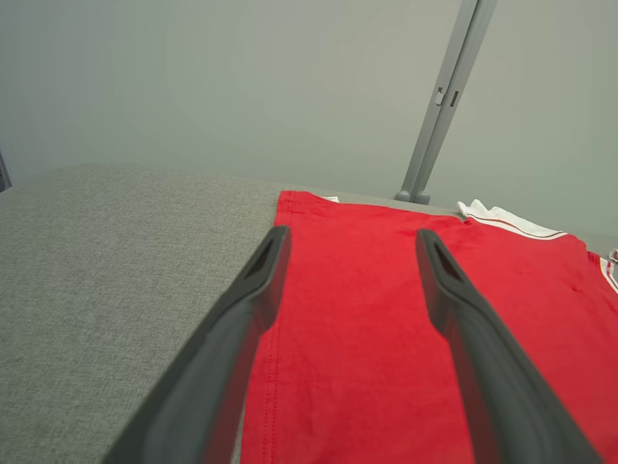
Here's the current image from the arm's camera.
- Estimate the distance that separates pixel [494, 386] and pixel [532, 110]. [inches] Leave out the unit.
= 31.7
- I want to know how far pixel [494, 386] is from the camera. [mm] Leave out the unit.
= 59
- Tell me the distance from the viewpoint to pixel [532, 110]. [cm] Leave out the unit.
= 64.2
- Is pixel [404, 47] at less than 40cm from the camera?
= No.
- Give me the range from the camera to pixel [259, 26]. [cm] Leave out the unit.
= 56.0
